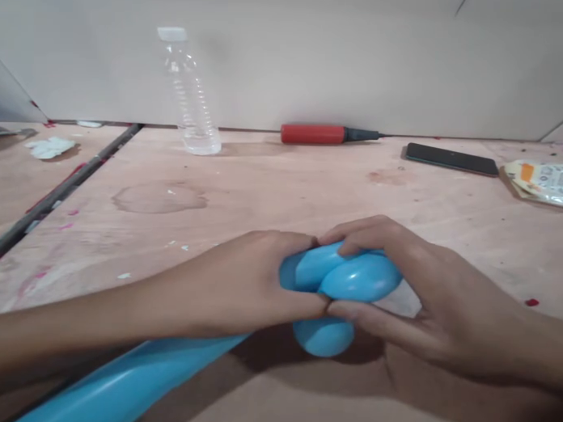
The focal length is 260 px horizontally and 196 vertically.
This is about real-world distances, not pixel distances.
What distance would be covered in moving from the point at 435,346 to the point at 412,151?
1.553ft

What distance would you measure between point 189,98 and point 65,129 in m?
0.307

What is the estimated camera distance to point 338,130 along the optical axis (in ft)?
1.586

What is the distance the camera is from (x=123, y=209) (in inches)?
13.54

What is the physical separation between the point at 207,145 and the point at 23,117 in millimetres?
389

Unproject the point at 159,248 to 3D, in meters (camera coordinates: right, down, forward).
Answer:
(-0.133, 0.053, 0.298)

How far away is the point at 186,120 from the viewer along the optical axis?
0.414 m

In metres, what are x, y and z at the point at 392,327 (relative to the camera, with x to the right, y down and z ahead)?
(0.063, 0.087, 0.152)

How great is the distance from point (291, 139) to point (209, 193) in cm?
22.5

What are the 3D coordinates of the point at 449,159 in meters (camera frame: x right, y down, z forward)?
(0.329, -0.134, 0.490)

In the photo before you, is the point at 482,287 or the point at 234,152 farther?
the point at 234,152

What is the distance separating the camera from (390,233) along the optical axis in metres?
0.147

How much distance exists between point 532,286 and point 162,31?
1.882 ft

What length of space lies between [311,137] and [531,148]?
20.50 inches

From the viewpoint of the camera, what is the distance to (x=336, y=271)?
176 mm

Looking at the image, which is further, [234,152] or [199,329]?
[234,152]

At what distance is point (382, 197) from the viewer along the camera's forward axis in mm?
385

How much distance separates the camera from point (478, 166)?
47.7 centimetres

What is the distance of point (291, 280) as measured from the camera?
186 millimetres

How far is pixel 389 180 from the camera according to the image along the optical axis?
1.393 ft
